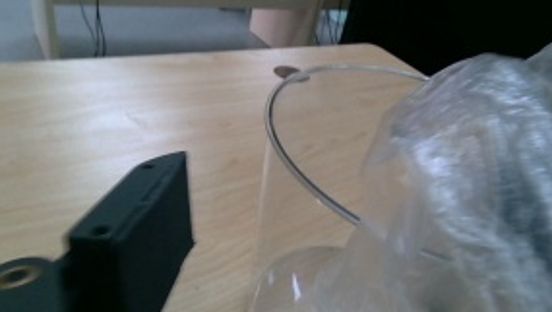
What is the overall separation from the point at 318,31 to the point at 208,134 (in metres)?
1.776

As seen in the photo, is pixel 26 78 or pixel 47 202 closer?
pixel 47 202

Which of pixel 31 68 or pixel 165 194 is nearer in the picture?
pixel 165 194

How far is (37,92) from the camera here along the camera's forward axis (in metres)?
0.457

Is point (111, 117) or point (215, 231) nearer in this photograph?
point (215, 231)

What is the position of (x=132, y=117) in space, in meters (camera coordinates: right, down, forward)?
(-0.150, -0.041, 0.451)

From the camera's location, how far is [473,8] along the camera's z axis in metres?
1.333

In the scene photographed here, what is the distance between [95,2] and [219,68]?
1198 millimetres

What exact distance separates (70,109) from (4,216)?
6.06 inches

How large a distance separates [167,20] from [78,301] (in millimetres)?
2421

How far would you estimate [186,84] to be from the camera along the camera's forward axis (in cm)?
52.9

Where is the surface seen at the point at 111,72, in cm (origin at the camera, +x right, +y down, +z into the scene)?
(-19.8, -10.1, 52.0)

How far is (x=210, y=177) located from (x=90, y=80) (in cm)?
21.3

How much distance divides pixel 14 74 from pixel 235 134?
0.253 meters

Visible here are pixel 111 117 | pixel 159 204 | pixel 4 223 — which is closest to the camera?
pixel 159 204

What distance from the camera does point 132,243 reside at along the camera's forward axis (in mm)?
72

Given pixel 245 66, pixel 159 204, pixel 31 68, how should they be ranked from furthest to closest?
pixel 245 66 > pixel 31 68 > pixel 159 204

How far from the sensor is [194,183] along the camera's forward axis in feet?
1.260

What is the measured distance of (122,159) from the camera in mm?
393

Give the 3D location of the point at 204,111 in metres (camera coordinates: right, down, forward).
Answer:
(-0.081, -0.051, 0.487)

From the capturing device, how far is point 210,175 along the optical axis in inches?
15.66

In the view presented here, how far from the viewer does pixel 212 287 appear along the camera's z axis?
298 mm

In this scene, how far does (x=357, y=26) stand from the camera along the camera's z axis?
1.628 metres
